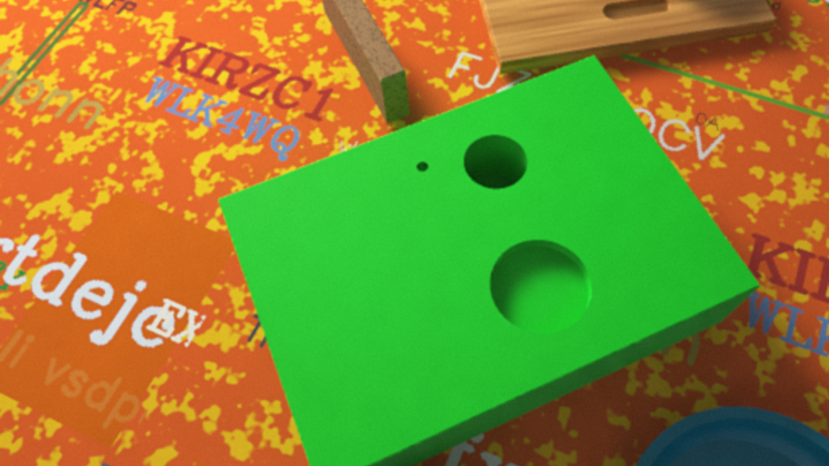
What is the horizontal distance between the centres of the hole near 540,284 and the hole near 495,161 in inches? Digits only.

2.2

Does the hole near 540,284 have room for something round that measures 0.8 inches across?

yes

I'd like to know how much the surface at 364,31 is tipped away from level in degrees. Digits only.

1

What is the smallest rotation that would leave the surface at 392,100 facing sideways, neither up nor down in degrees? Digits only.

0

